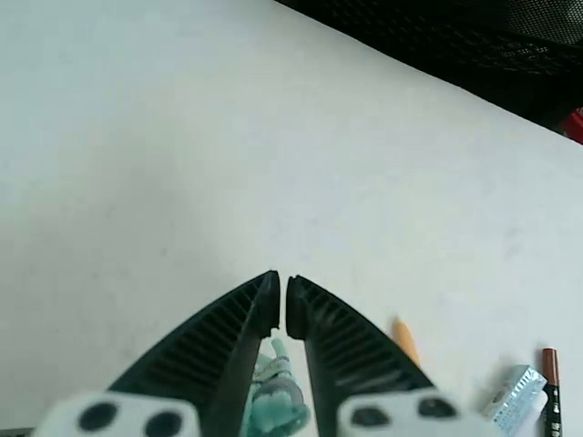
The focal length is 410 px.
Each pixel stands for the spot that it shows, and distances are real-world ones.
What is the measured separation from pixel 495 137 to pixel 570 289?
0.139 m

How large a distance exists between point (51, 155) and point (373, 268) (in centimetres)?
26.4

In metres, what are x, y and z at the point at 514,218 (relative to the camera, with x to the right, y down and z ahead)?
(0.174, 0.000, 0.337)

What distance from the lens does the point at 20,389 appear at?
264 millimetres

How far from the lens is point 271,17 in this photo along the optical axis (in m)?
0.386

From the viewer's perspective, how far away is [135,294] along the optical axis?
29.1 cm

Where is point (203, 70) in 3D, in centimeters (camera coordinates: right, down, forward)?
(-8.5, -13.0, 36.0)

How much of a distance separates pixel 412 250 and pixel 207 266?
6.19 inches

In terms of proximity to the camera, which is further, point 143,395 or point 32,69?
point 32,69

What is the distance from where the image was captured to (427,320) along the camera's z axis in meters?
0.303

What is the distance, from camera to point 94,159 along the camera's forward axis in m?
0.323

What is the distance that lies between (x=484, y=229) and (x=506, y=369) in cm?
10.5

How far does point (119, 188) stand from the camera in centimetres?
31.7

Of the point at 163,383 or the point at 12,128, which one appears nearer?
the point at 163,383

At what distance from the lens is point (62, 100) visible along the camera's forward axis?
0.337 m

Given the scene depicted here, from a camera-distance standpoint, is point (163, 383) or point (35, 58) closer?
point (163, 383)

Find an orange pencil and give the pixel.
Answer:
[405, 340]

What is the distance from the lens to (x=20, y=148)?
1.049 feet
